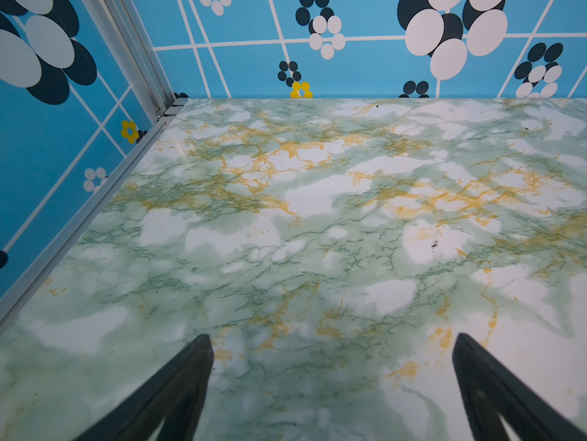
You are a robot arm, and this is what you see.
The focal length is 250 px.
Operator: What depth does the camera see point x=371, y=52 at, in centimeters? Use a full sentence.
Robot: The camera depth at point x=371, y=52 is 35.1 cm.
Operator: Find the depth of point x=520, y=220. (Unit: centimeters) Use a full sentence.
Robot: Looking through the camera, point x=520, y=220 is about 20.0 cm away.
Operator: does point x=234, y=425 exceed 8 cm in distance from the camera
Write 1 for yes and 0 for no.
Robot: 1
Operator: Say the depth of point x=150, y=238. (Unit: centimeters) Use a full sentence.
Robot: The distance between the lens and point x=150, y=238 is 24.6 cm.
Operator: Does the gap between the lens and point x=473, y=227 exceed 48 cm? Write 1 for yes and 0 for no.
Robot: 0
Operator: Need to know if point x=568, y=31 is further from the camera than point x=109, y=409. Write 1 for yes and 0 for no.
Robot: 1
